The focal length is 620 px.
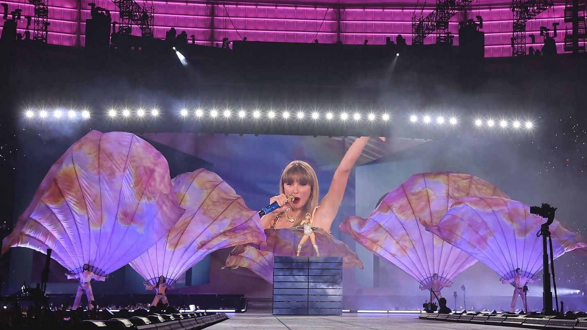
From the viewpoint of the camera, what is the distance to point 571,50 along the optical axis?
35839 millimetres

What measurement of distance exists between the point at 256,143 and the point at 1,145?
1447 cm

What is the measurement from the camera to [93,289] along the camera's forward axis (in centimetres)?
3703

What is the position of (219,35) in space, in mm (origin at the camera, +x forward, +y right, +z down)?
(40656, -4824, -8430)

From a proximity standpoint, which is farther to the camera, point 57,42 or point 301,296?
point 57,42

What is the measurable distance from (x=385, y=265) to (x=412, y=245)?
263 cm

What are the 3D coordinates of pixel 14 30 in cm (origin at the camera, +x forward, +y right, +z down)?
(3178, -1405, -674)

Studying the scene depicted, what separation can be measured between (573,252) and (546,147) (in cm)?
621

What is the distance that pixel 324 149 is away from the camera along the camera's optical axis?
3956cm

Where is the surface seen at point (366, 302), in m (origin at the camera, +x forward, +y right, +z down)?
(38.42, 4.59, 8.65)

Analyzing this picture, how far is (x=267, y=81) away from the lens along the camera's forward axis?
105 ft

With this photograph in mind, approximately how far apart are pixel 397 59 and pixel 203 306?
58.7 feet

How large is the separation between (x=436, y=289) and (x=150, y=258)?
17424 mm

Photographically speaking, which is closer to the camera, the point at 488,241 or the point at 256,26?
the point at 488,241

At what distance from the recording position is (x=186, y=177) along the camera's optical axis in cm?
3906

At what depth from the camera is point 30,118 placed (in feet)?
114

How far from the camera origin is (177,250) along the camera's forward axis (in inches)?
1486

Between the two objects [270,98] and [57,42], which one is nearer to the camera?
[270,98]

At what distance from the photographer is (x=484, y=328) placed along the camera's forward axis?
1554cm

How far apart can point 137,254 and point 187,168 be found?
8.41 m

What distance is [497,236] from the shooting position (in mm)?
34092
